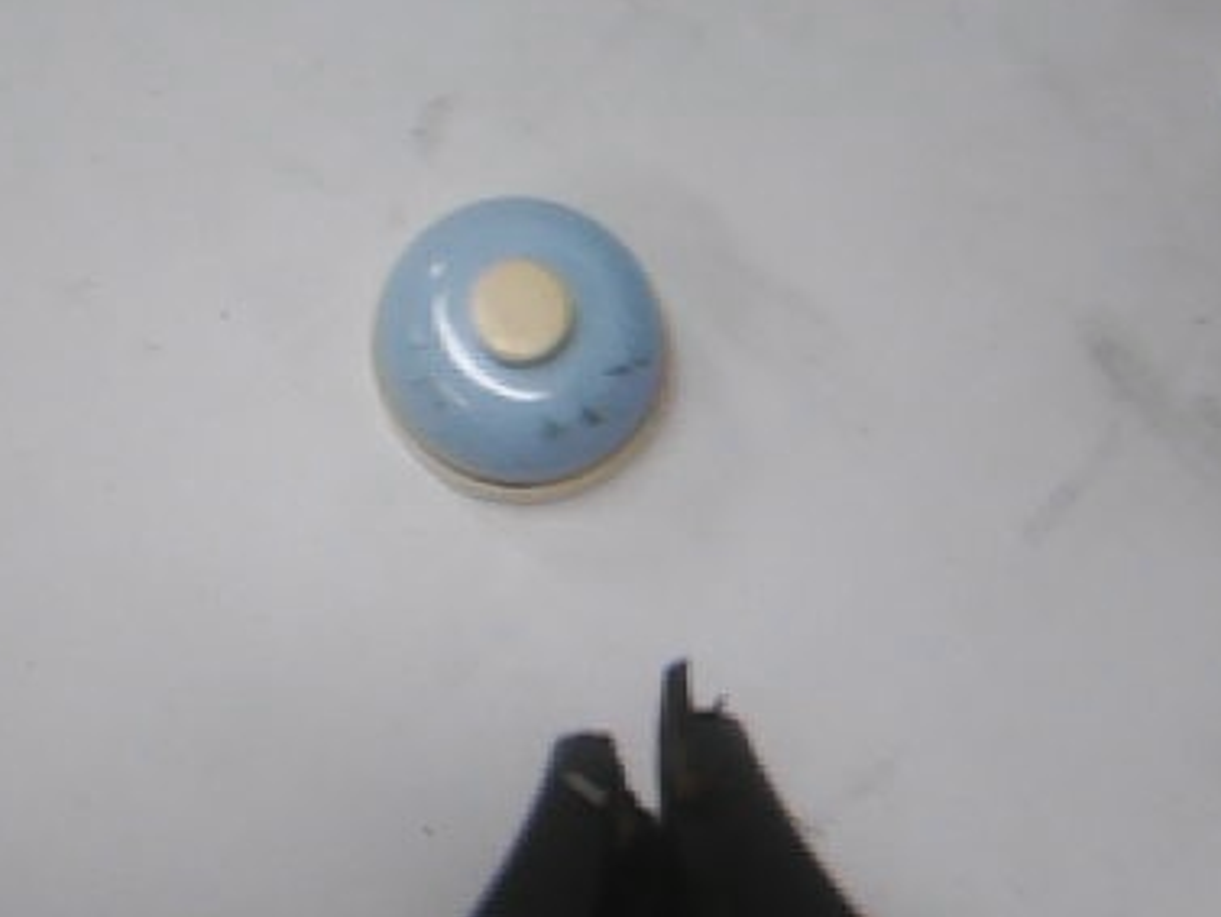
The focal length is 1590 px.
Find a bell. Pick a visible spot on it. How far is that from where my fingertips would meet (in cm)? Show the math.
Where the fingertips would meet: at (666, 853), depth ≈ 11.7 cm
Bell: at (523, 348), depth ≈ 29.8 cm
Forward = object depth - fingertip depth = 29.8 - 11.7 = 18.1 cm
Right of the fingertips ≈ -2.2 cm
Down from the fingertips ≈ -4.5 cm
Total distance = √(forward² + right² + down²) = √(18.1² + (-2.2)² + (-4.5)²) = 18.8 cm
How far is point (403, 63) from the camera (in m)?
0.354
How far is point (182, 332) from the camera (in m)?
0.337
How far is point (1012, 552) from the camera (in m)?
0.338
